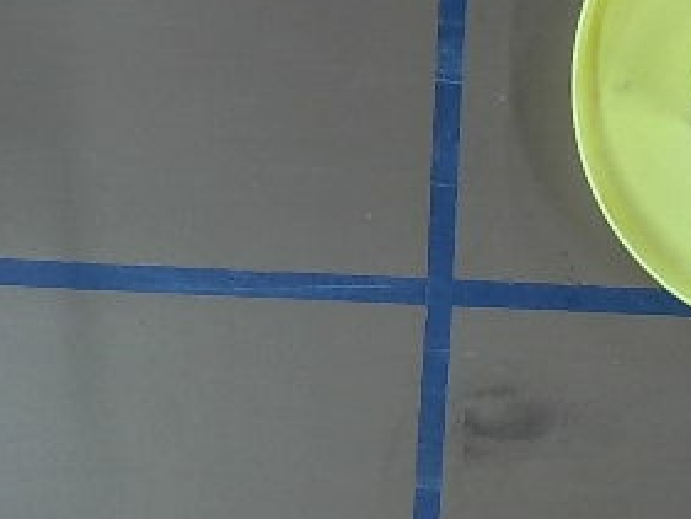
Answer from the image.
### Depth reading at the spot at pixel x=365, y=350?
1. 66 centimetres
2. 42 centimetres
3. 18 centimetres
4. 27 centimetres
2

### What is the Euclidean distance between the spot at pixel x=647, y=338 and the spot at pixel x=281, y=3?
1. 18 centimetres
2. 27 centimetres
1

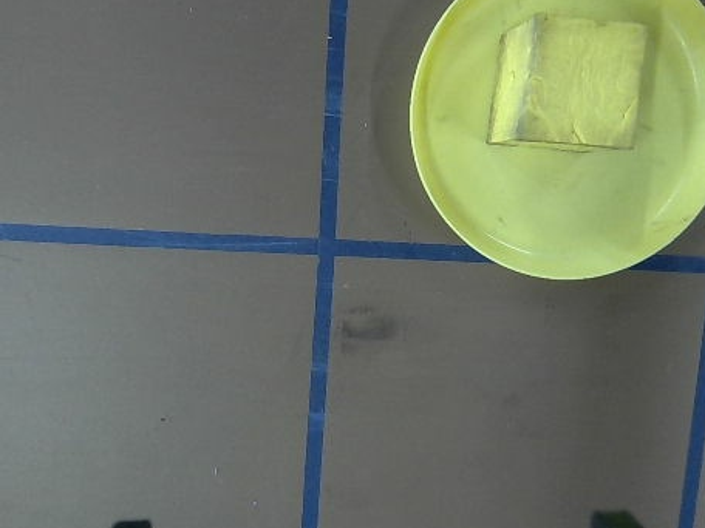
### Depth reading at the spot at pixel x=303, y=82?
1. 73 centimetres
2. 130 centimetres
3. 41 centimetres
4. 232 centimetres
3

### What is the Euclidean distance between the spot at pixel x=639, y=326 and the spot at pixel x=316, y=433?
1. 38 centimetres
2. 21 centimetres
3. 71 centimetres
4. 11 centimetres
2

